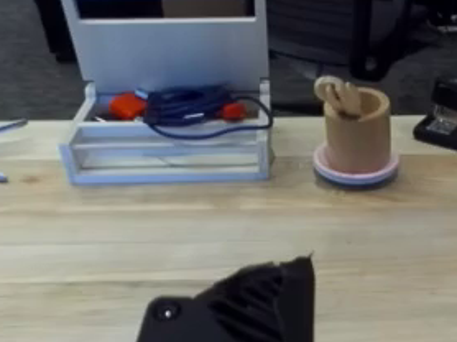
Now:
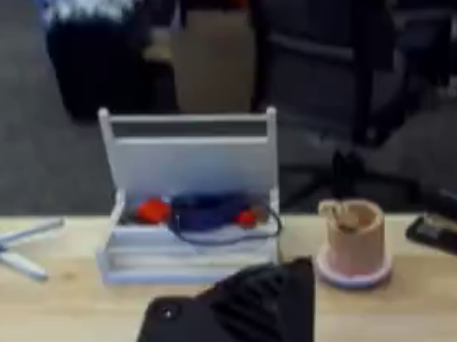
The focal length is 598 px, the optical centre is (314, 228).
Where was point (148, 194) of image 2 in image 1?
[121, 88]
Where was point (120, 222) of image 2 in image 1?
[89, 119]
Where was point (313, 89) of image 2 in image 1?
[308, 16]
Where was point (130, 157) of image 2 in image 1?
[98, 41]
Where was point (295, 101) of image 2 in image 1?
[289, 29]
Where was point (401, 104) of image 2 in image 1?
[402, 32]
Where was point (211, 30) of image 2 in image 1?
out of view
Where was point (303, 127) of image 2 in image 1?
[298, 59]
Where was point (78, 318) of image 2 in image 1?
[41, 220]
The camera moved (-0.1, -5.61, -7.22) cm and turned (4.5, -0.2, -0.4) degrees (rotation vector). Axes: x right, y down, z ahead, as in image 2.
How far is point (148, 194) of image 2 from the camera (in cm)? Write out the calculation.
Match in image 1: (121, 88)
Lens distortion: small
Without the rotation = (121, 88) rotated by (-4.5, 0.2, 0.4) degrees = (127, 136)
Disparity in y = 136 - 194 = -58 px
Pixels from centre = 136 - 228 = -92 px
Depth = (focal length · move down - pixels from centre · move ahead) / disparity = (598 · (-5.61) - (-92) · (-7.22)) / (-58) = (-3354.78 - 664.24) / (-58) = -4019.02 / (-58) = 69.3 cm
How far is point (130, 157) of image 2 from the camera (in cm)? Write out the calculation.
Match in image 1: (98, 41)
Lens distortion: small
Without the rotation = (98, 41) rotated by (-4.5, 0.2, 0.4) degrees = (106, 90)
Disparity in y = 90 - 157 = -67 px
Pixels from centre = 90 - 228 = -138 px
Depth = (focal length · move down - pixels from centre · move ahead) / disparity = (598 · (-5.61) - (-138) · (-7.22)) / (-67) = (-3354.78 - 996.36) / (-67) = -4351.14 / (-67) = 64.9 cm
